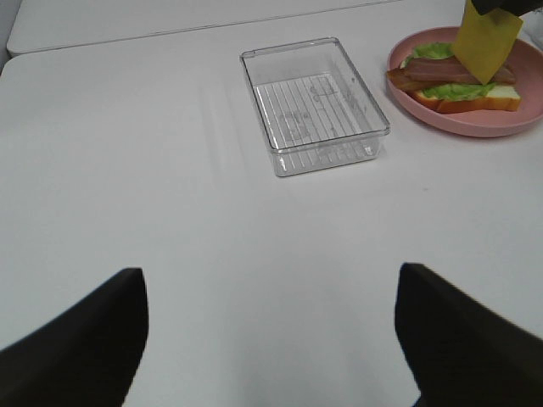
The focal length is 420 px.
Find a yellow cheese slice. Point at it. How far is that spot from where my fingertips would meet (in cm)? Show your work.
Where the fingertips would meet: at (269, 294), depth ≈ 12.1 cm
Yellow cheese slice: at (484, 42), depth ≈ 49.1 cm
Ahead = object depth − fingertip depth = 49.1 − 12.1 = 37.0 cm
Right of the fingertips ≈ 24.9 cm
Down from the fingertips ≈ -19.7 cm
Straight-line distance = √(ahead² + right² + down²) = √(37.0² + 24.9² + (-19.7)²) = 48.8 cm
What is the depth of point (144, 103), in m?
0.563
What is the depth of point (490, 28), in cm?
47.5
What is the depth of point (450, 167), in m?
0.474
